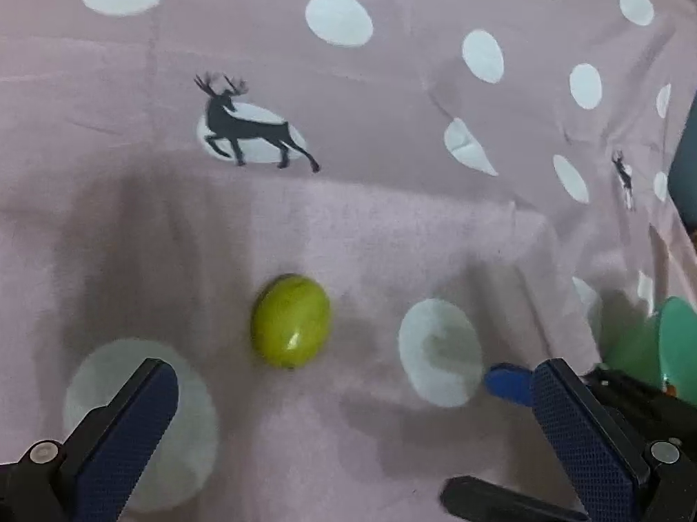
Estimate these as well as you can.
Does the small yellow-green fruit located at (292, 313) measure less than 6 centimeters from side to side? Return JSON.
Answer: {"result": true}
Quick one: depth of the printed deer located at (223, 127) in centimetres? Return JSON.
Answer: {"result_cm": 25.0}
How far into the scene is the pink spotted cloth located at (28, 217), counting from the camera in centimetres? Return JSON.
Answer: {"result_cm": 16.1}
